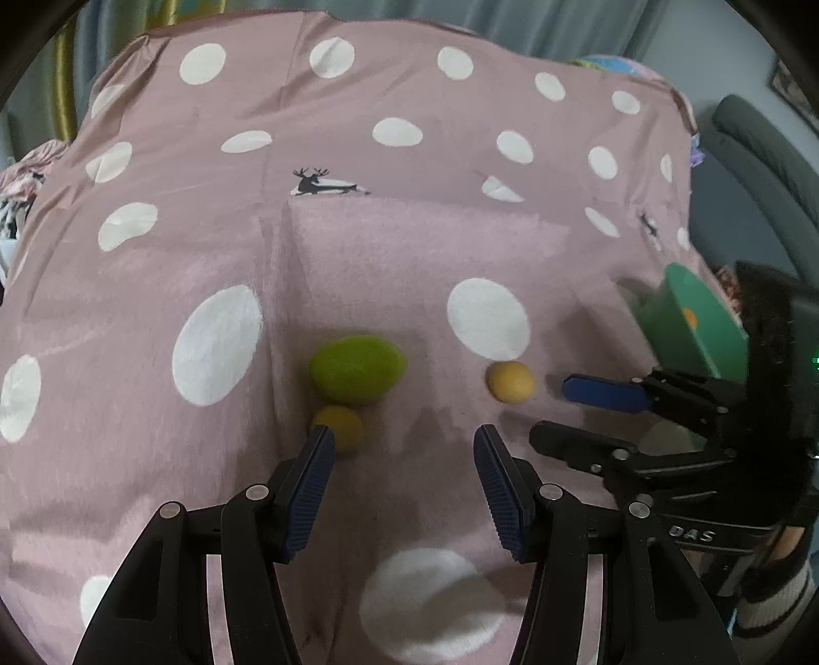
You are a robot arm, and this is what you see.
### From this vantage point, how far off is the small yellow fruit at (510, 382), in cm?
18 cm

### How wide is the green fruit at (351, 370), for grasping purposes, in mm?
41 mm

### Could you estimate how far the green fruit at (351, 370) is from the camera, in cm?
15 cm

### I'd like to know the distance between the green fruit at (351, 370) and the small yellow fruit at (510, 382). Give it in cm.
9 cm

